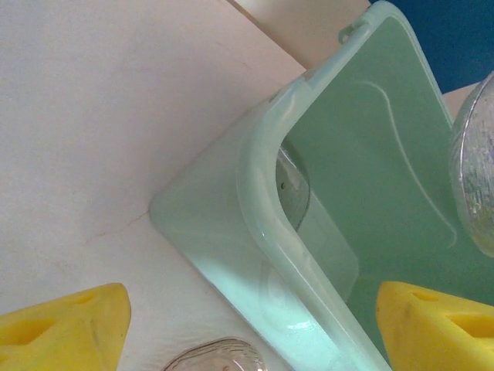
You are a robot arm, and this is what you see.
The smooth mint plastic bin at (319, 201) on the left side of the tool?
[A] No [B] Yes
[A]
How much more must the gripper move forward for its fingers to be level with the smooth mint plastic bin?
[A] 21.6 centimetres [B] 50.6 centimetres [C] 77.5 centimetres [D] 33.0 centimetres
[D]
